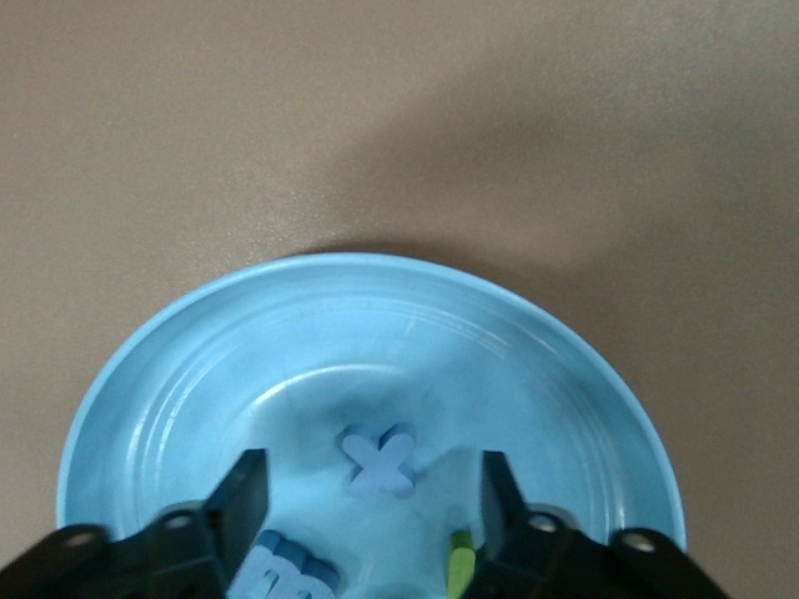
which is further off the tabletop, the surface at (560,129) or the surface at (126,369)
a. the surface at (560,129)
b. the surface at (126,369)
b
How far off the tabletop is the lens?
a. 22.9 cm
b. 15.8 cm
b
